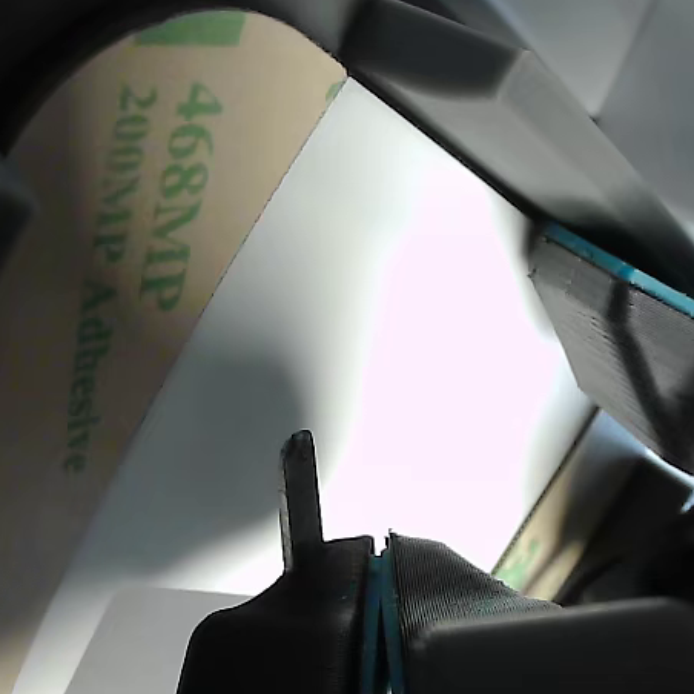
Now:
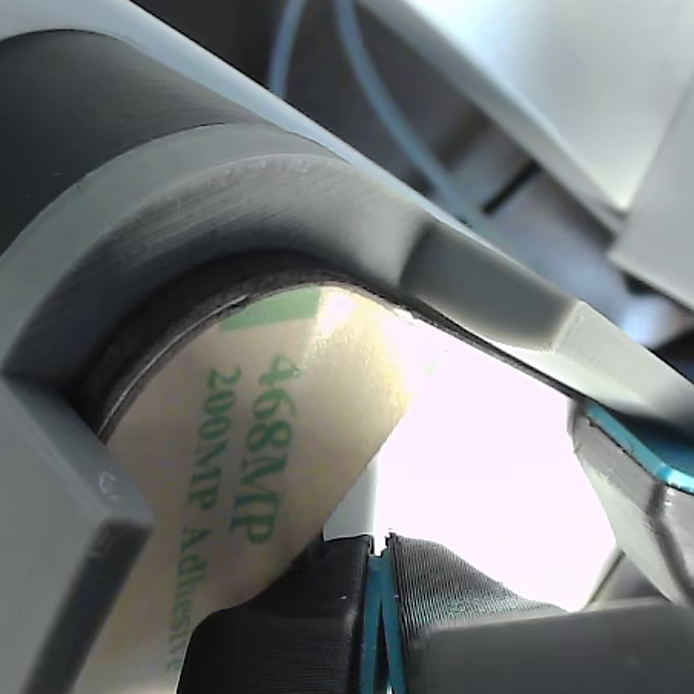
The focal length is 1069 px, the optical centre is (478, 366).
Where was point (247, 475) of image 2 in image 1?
[161, 225]
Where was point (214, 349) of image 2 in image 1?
[127, 64]
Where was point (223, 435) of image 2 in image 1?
[135, 170]
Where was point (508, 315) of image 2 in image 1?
[450, 70]
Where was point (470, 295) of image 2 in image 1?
[410, 56]
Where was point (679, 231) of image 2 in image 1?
[649, 136]
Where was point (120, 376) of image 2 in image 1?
[28, 92]
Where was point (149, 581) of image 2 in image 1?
[46, 342]
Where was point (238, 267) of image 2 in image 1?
out of view
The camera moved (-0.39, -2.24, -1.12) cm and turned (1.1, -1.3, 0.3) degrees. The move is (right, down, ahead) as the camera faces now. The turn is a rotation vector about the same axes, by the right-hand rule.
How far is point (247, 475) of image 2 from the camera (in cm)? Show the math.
Match in image 1: (161, 225)
Lens distortion: too large to triangulate
Depth ≈ 10.7 cm
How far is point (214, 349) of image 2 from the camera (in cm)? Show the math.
Match in image 1: (127, 64)
Lens distortion: too large to triangulate
Depth ≈ 9.4 cm
